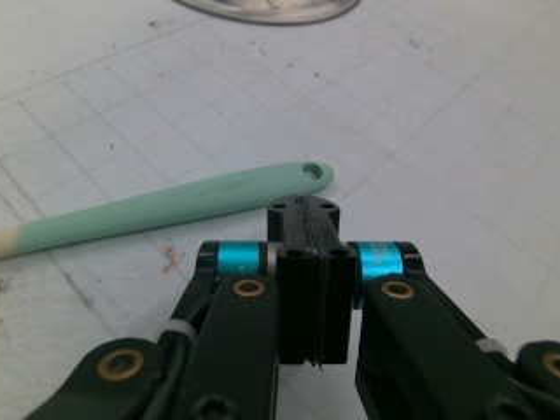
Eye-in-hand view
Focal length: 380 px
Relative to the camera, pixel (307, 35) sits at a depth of 213 mm.
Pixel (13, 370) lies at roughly 98 mm from the camera.
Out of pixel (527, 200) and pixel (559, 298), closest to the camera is pixel (559, 298).
